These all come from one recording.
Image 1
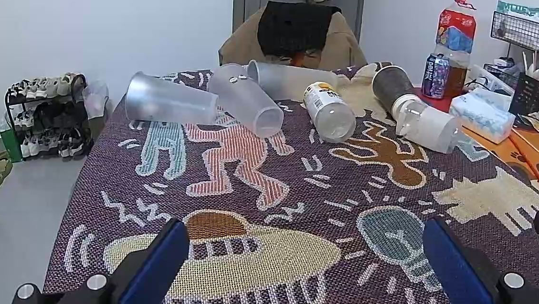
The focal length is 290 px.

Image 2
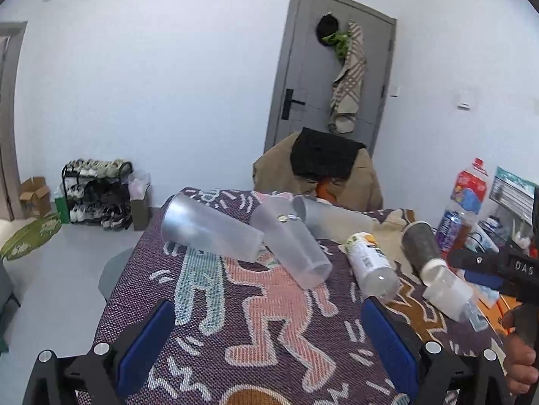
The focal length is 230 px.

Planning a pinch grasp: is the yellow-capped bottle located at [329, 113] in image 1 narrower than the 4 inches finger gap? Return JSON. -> {"answer": true}
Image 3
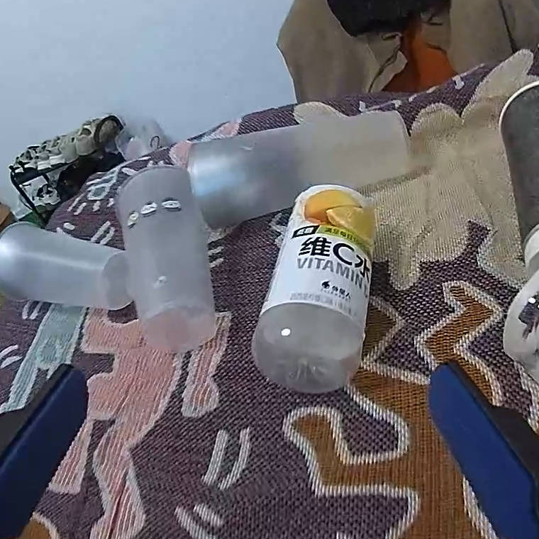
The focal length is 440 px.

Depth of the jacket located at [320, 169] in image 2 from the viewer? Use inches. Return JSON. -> {"answer_in": 38.8}
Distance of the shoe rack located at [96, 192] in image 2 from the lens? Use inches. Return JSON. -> {"answer_in": 57.3}
